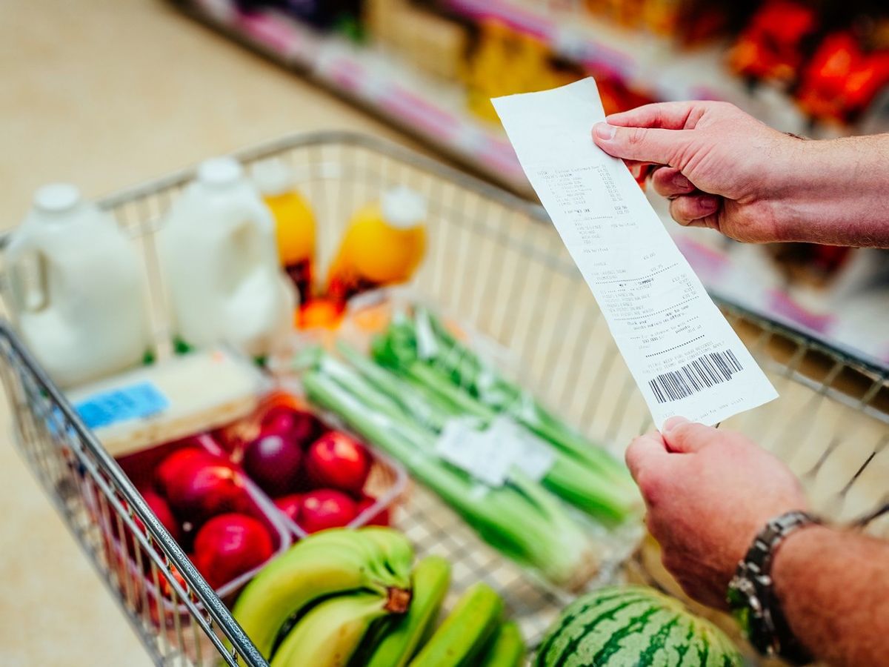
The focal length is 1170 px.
Compute the depth of the plastic apple container at (313,466) in camera coordinates.
[A] 3775 millimeters
[B] 2537 millimeters
[C] 1146 millimeters
[D] 1705 millimeters
C
Which one is closer up, the orange juice bottle at (289,222) or the plastic milk jug at (77,288)?
[A] the plastic milk jug
[B] the orange juice bottle
A
The orange juice bottle at (289,222) is how far from the long paper receipt at (631,262)?
[A] 560 millimeters
[B] 867 millimeters
A
Compare the depth of the long paper receipt at (631,262) and the celery bunch at (414,446). Which is farther?
[A] the long paper receipt
[B] the celery bunch
B
How far into the scene is the surface at (881,51), counting from the camera?
[A] 3345 millimeters
[B] 6744 millimeters
[C] 823 millimeters
[D] 1659 millimeters
D
The plastic milk jug at (77,288) and the plastic apple container at (313,466): distance?
[A] 476 millimeters
[B] 283 millimeters
B
How far from the camera would you say the red apple at (207,490) is?
[A] 1055 millimeters
[B] 2095 millimeters
[C] 4158 millimeters
[D] 531 millimeters
A
Depth of the surface at (787,30) from the viewer?
[A] 7309 millimeters
[B] 3557 millimeters
[C] 1731 millimeters
[D] 15016 millimeters
C
